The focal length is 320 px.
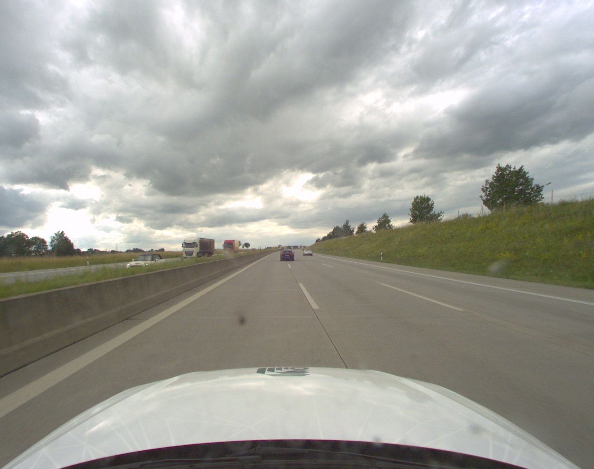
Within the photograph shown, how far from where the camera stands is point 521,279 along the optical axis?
15.2m

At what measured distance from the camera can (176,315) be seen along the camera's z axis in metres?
7.18

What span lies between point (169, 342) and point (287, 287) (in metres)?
7.67

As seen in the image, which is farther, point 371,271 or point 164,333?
point 371,271

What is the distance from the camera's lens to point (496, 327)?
6.09 meters

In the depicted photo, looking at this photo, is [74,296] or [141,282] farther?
[141,282]

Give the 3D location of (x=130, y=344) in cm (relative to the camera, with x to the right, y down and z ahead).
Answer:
(-276, 178, 501)

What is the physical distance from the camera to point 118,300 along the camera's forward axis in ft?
22.0

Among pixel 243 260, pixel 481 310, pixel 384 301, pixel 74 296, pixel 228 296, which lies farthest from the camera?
pixel 243 260

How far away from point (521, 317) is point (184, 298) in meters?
8.79

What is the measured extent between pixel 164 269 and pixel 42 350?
5.93m

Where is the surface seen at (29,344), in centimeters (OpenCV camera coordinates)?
(-372, 150, 412)

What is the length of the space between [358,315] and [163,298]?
5.72 meters

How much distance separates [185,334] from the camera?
556cm

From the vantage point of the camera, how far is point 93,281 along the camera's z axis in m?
6.27

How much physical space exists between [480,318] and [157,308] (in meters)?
7.64

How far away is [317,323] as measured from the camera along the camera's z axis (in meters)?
6.43

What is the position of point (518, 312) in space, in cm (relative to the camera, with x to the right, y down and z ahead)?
(511, 180, 766)

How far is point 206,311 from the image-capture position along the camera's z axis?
764cm

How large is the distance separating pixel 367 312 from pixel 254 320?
8.80 feet

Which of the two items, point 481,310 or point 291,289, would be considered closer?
point 481,310

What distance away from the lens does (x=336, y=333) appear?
18.5ft

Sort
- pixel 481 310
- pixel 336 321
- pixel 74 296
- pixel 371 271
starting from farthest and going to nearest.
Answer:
pixel 371 271, pixel 481 310, pixel 336 321, pixel 74 296
